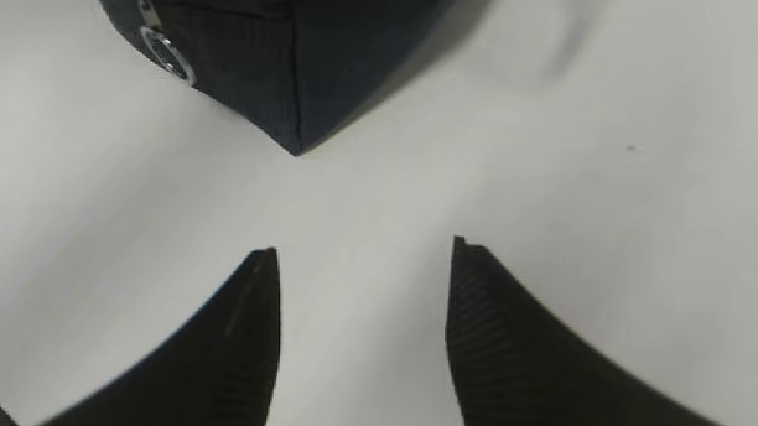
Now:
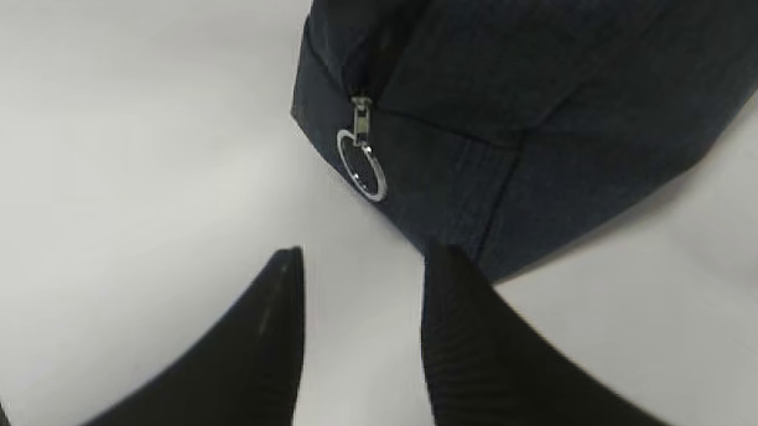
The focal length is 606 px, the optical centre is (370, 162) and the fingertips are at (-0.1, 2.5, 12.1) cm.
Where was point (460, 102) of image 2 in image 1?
out of view
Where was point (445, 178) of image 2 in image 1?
[243, 55]
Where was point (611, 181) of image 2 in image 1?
[382, 27]
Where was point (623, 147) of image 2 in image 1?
out of view
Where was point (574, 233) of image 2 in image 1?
[374, 80]
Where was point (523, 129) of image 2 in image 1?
out of view
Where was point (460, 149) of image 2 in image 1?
[242, 27]
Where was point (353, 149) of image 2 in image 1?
[156, 42]
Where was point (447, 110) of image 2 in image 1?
out of view
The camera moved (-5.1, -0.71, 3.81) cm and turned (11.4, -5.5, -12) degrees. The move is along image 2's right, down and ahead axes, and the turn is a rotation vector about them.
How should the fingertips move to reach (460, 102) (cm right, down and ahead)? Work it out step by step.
In image 1: out of view, so can't triangulate
Depth ≈ 19.1 cm
Right of the camera = (x - centre x) · depth / focal length = (460 - 370) · 19.1 / 606 = 2.8 cm
Down from the camera = (y - centre y) · depth / focal length = (102 - 162) · 19.1 / 606 = -1.9 cm
From the fingertips = (right, down, depth) - fingertips = (2.8, -1.9, 19.1) - (-0.1, 2.5, 12.1) = (2.9, -4.4, 7.0) cm
Would the fingertips close on that exact spot? no
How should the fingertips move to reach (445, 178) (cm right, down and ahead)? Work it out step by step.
In image 1: (243, 55)
Lens distortion: small
With the camera's turn undone = (243, 55) rotated by (-11.4, 5.5, 12) degrees = (316, 159)
Disparity in x = 316 - 445 = -129 px
Pixels from centre = 316 - 370 = -54 px
Depth = (focal length · move right - pixels from centre · move ahead) / disparity = (606 · (-5.1) - (-54) · 3.81) / (-129) = (-3090.6 - (-205.74)) / (-129) = -2884.86 / (-129) = 22.4 cm
Right of the camera = (x - centre x) · depth / focal length = (445 - 370) · 22.4 / 606 = 2.8 cm
Down from the camera = (y - centre y) · depth / focal length = (178 - 162) · 22.4 / 606 = 0.6 cm
From the fingertips = (right, down, depth) - fingertips = (2.8, 0.6, 22.4) - (-0.1, 2.5, 12.1) = (2.9, -1.9, 10.3) cm
Would the fingertips close on that exact spot? no
